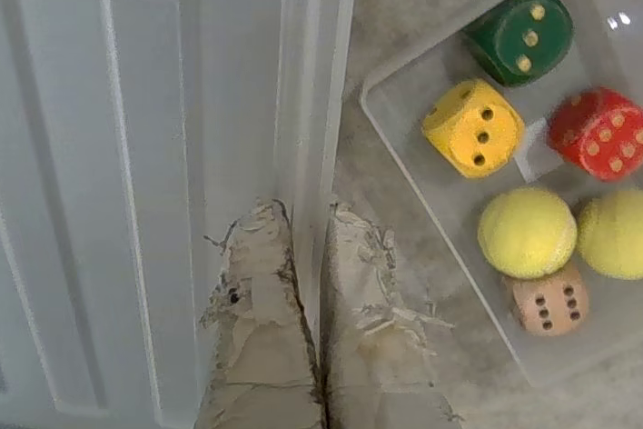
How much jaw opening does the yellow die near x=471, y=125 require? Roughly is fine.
Roughly 6 cm
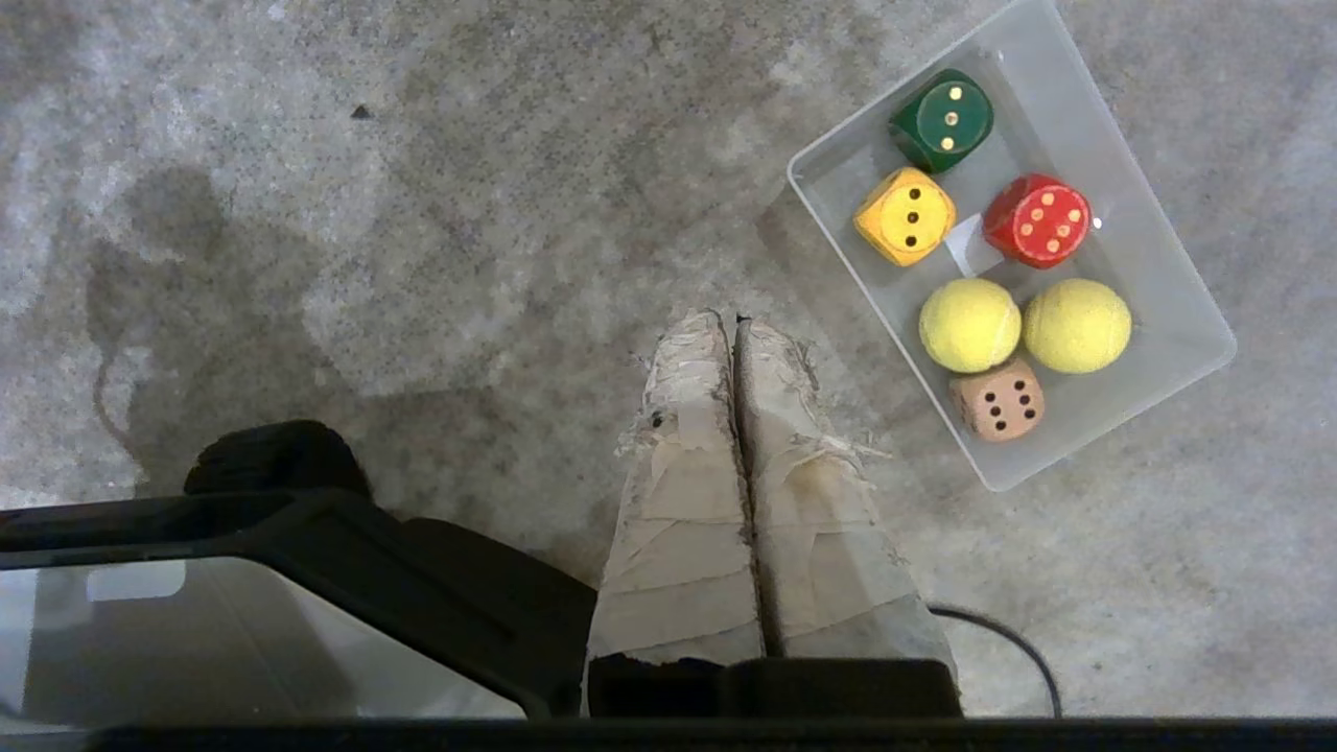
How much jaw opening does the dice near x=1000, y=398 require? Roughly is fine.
Roughly 5 cm
